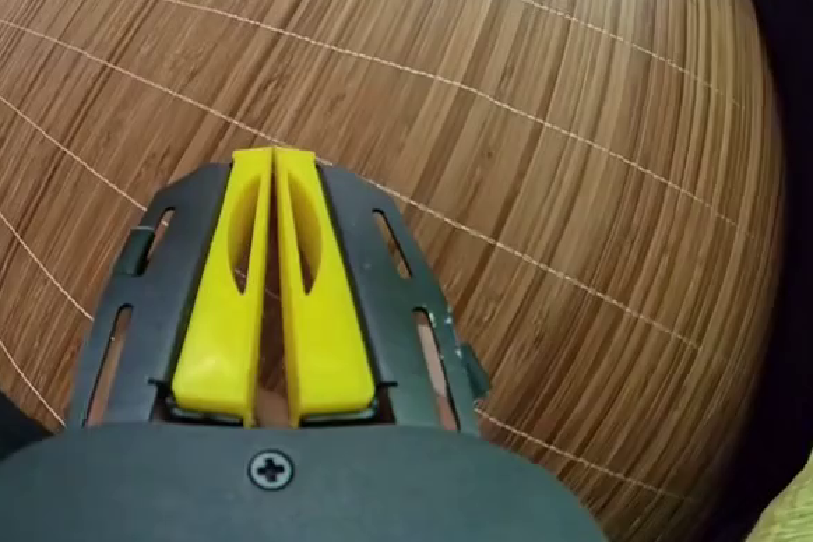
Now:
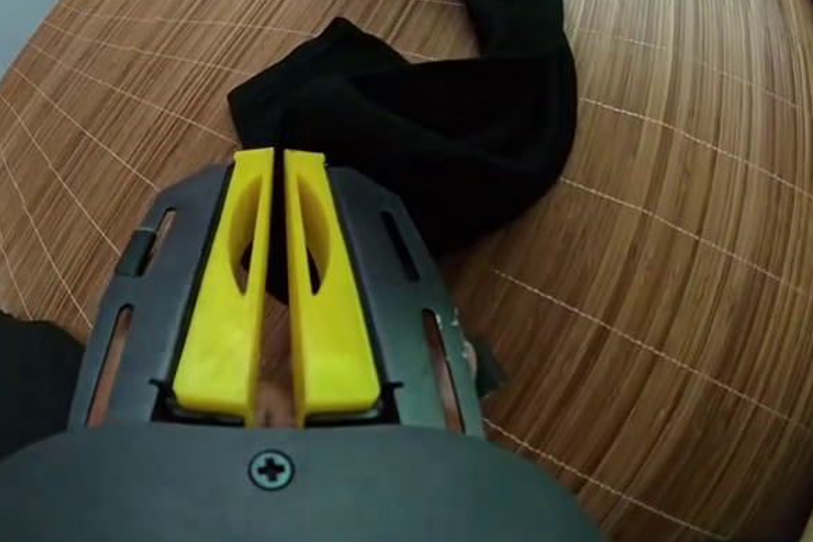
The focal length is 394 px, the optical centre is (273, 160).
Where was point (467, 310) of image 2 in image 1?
hidden
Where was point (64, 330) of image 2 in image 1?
out of view
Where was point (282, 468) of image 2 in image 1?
on the gripper
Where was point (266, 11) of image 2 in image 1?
out of view
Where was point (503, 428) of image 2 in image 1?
hidden
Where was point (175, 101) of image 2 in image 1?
out of view
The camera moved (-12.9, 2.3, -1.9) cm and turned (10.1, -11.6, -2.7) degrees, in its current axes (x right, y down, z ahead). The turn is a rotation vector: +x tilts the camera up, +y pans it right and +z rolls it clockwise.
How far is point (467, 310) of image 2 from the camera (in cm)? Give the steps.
Match in image 1: hidden, so can't triangulate
Depth by eye ≈ 21.6 cm
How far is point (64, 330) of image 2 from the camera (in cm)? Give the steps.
Match in image 1: out of view, so can't triangulate
Depth by eye ≈ 38.0 cm
